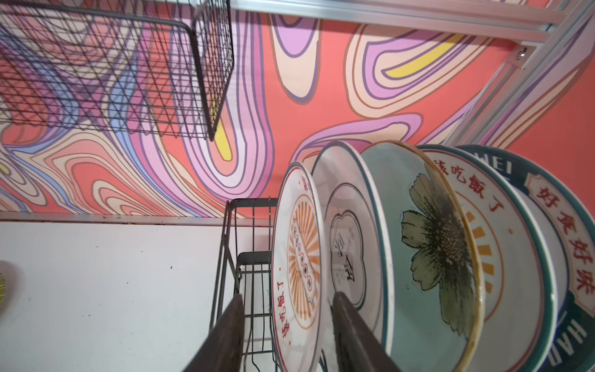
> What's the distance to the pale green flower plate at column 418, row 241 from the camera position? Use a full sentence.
The camera is separated from the pale green flower plate at column 418, row 241 by 16.7 cm.
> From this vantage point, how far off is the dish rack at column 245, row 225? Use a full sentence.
The distance between the lens and the dish rack at column 245, row 225 is 56.5 cm.
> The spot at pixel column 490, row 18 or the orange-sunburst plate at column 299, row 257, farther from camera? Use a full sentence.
Between the spot at pixel column 490, row 18 and the orange-sunburst plate at column 299, row 257, the greater distance from the camera belongs to the spot at pixel column 490, row 18.
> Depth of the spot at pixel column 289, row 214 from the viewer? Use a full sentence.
The spot at pixel column 289, row 214 sits 22.9 cm from the camera.
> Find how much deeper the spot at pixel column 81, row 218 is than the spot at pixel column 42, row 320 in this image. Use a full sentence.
Behind the spot at pixel column 42, row 320, at a greater camera distance, sits the spot at pixel column 81, row 218, by 14.9 cm.
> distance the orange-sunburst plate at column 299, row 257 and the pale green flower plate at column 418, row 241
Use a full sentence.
Going straight from the orange-sunburst plate at column 299, row 257 to the pale green flower plate at column 418, row 241 covers 10.3 cm.
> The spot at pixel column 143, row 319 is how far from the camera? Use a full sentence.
Measured from the camera, the spot at pixel column 143, row 319 is 40.6 cm away.
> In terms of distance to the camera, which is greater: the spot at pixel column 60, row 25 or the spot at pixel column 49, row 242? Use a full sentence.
Comparing how far the spot at pixel column 60, row 25 and the spot at pixel column 49, row 242 are from the camera, the farther is the spot at pixel column 49, row 242.
